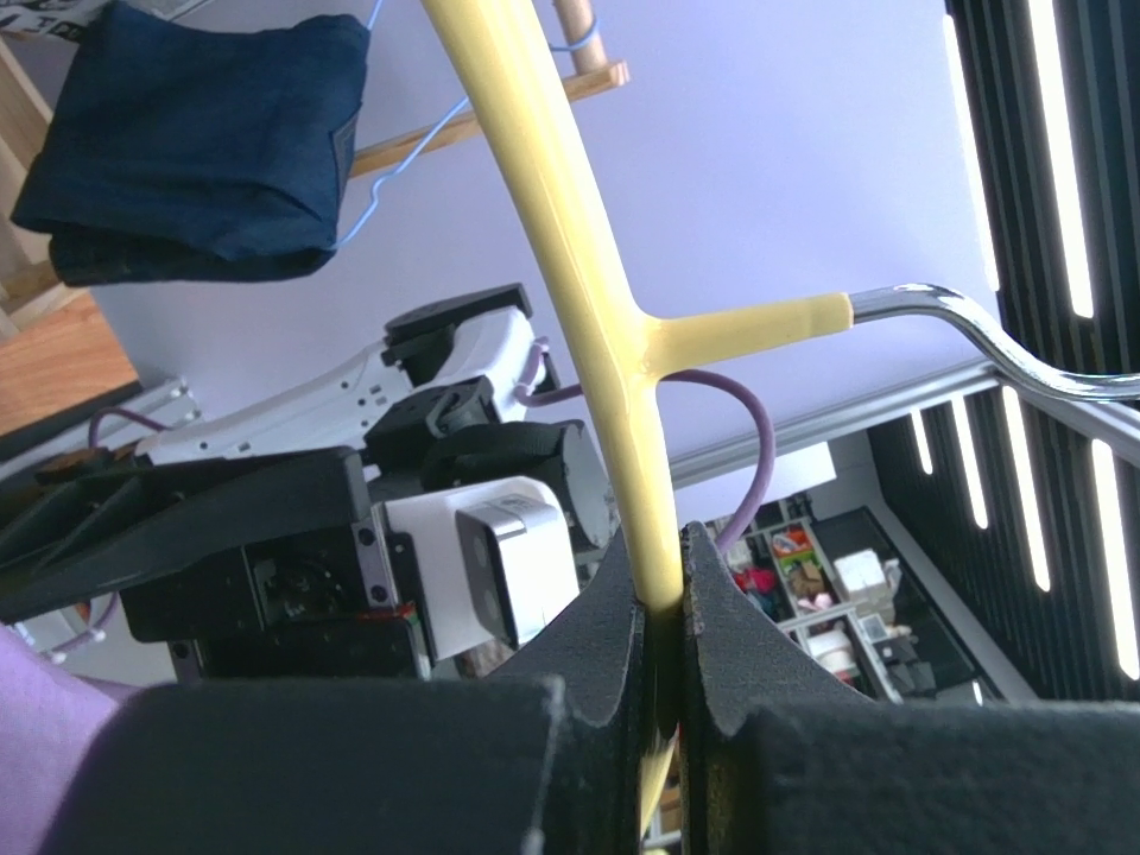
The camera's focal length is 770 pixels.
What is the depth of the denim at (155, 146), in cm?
58.2
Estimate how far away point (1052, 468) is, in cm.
367.1
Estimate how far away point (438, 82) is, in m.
0.77
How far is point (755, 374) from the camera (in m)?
0.91
